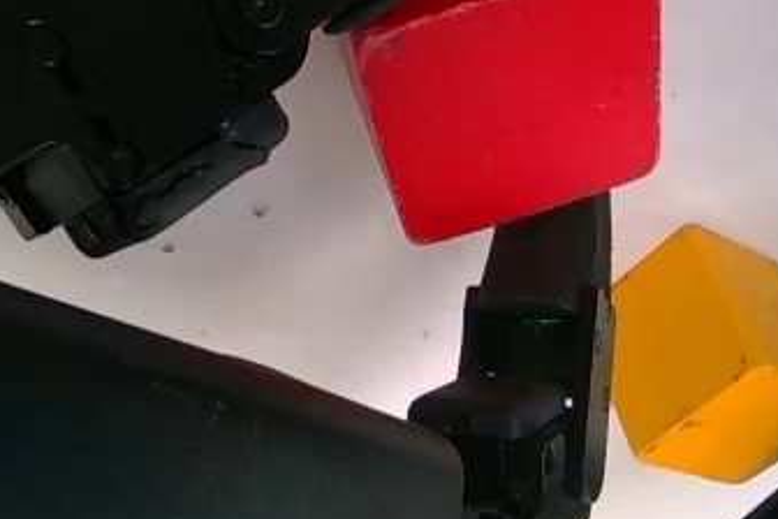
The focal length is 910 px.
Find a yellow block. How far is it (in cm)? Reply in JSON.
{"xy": [730, 376], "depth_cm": 22.4}
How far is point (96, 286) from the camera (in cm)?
22.9
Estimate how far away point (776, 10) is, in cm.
20.1
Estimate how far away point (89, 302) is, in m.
0.233
